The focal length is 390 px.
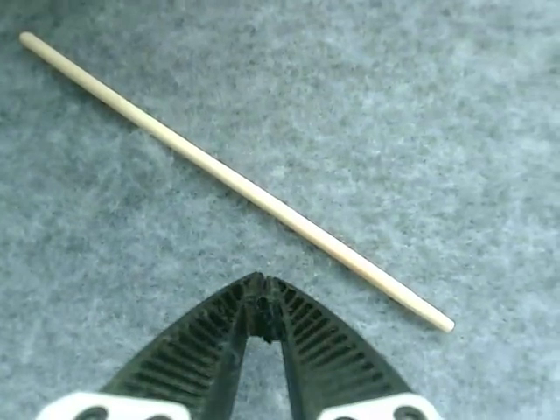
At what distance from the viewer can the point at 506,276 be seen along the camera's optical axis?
136mm

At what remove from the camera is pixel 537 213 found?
0.138 meters

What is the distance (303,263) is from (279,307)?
1.28 inches

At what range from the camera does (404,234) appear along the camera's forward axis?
0.140 m

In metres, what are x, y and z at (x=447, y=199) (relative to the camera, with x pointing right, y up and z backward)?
(0.056, 0.004, -0.141)

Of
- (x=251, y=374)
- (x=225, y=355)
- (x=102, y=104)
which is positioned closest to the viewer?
(x=225, y=355)

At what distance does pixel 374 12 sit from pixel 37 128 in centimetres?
13.8

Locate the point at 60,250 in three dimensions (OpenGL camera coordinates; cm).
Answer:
(-8.4, -1.5, -14.4)

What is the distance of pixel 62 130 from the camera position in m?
0.152

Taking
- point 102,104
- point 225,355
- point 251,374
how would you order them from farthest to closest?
1. point 102,104
2. point 251,374
3. point 225,355

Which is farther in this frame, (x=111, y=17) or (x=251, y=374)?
(x=111, y=17)

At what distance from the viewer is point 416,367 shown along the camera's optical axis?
0.132 m

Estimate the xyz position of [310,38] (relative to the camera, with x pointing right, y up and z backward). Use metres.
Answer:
(0.008, 0.067, -0.153)

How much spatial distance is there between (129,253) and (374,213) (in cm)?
9.0

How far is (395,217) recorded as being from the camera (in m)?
0.141

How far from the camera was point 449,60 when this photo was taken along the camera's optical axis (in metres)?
0.149

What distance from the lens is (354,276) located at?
0.454ft

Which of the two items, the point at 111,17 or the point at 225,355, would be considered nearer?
the point at 225,355

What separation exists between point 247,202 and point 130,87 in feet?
0.214

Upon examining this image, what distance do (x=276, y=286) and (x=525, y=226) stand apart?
9.0cm

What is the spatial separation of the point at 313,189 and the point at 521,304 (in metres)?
0.081

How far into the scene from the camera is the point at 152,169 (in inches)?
5.82

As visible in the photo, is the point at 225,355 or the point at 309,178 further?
the point at 309,178
